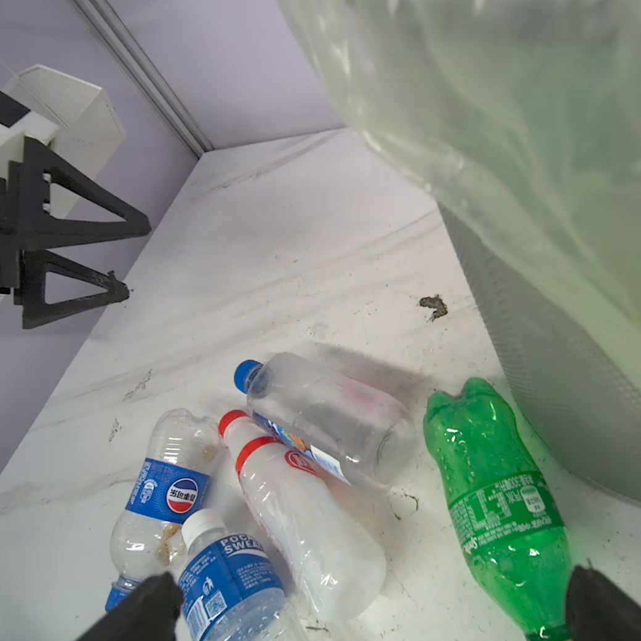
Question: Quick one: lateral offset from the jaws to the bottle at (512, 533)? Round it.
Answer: Approximately 3 in right.

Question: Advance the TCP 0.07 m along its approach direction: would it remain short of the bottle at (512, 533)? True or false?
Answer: true

